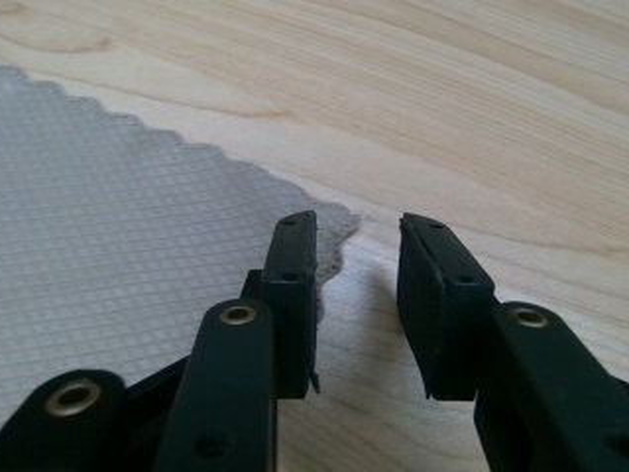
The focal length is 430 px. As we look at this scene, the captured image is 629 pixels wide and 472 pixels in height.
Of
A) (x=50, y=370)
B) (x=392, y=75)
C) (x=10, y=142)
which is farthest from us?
(x=392, y=75)

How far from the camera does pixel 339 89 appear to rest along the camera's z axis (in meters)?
0.141

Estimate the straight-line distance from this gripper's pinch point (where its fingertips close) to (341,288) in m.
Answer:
0.007

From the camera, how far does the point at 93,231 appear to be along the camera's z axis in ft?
0.374

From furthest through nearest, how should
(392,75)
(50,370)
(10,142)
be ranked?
1. (392,75)
2. (10,142)
3. (50,370)

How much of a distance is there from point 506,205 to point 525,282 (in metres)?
0.024

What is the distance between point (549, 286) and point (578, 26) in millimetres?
113

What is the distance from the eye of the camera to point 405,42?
0.152m

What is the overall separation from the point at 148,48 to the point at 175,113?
0.029 meters

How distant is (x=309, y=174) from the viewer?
0.126m

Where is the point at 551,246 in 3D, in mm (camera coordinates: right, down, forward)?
(69, 3, 123)

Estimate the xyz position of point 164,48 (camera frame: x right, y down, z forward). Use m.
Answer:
(-0.050, -0.062, 0.142)

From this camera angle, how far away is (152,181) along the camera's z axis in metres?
0.121

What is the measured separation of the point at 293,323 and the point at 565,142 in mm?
117

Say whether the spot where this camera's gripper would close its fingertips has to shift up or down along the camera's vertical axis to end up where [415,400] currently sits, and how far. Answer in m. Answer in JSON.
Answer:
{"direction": "down", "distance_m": 0.031}

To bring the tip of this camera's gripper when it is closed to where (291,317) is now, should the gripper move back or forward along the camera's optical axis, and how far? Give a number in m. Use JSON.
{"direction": "back", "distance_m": 0.038}

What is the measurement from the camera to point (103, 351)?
10.2 centimetres

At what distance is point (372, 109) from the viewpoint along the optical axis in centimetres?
13.8

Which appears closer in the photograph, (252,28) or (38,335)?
(38,335)

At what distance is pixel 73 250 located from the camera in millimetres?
111

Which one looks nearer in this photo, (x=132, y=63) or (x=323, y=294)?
(x=323, y=294)

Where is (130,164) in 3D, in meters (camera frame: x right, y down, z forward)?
(-0.053, -0.021, 0.123)

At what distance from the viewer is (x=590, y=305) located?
0.116 m

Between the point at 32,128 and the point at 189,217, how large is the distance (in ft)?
0.181

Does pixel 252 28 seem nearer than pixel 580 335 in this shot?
No

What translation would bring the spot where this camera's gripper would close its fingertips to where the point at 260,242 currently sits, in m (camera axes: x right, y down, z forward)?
(-0.026, -0.007, 0.004)

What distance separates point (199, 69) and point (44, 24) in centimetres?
5.5
